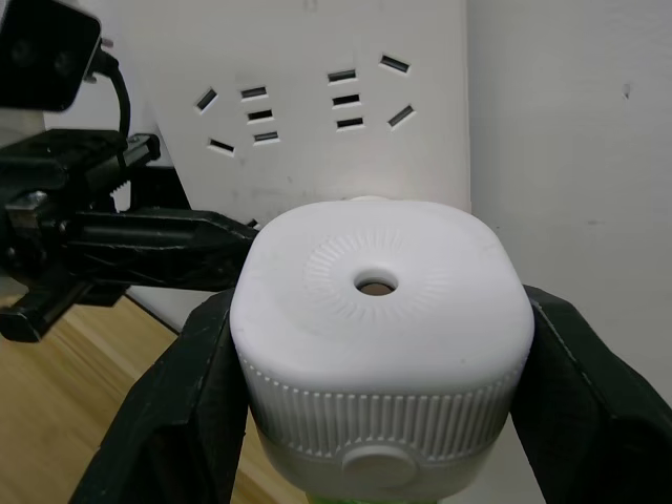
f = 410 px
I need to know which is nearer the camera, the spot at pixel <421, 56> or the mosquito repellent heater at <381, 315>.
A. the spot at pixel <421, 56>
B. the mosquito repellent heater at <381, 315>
B. the mosquito repellent heater at <381, 315>
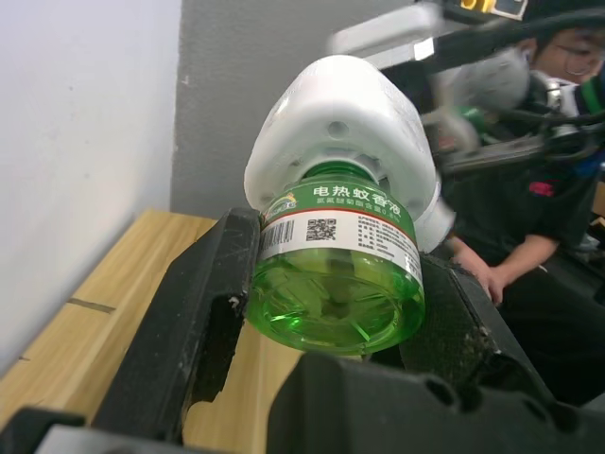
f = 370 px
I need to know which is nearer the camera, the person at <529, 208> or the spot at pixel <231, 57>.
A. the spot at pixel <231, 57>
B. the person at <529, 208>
A. the spot at pixel <231, 57>
